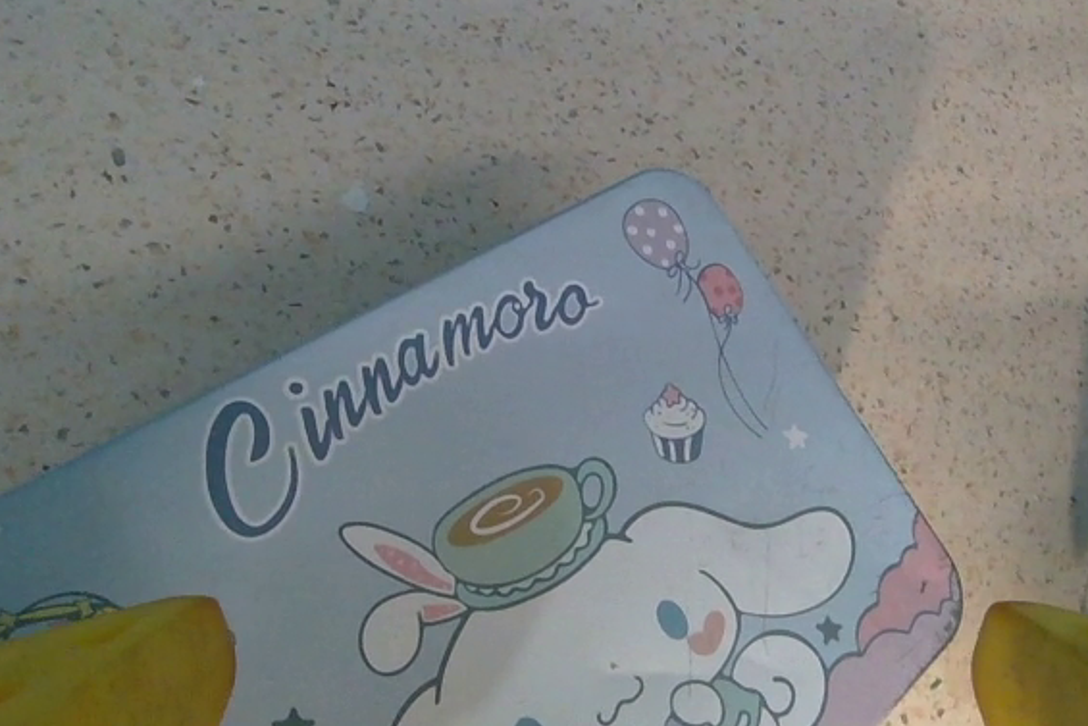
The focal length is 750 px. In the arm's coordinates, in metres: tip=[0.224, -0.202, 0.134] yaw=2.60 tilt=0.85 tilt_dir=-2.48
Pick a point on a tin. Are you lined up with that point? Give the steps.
Tin: at (553, 522)
Spot straight below the gripper: (501, 629)
Offset right in the image: about 0.009 m
Offset up in the image: about 0.020 m
Image right, in the arm's axes = (cos(yaw), sin(yaw)) = (cos(2.60), sin(2.60)) = (-0.857, 0.516)
Image up, in the arm's axes = (-sin(yaw), cos(yaw)) = (-0.516, -0.857)
Move = offset right * image right + offset up * image up = 0.009 * (-0.857, 0.516) + 0.020 * (-0.516, -0.857) = (-0.018, -0.012) m
Target = tip + move = (0.224, -0.202) + (-0.018, -0.012) = (0.206, -0.214) m
Length of the move = sqrt((-0.018)^2 + (-0.012)^2) = 0.022 m
Lined up (within 0.02 m)? 0.022 >= 0.02, so no
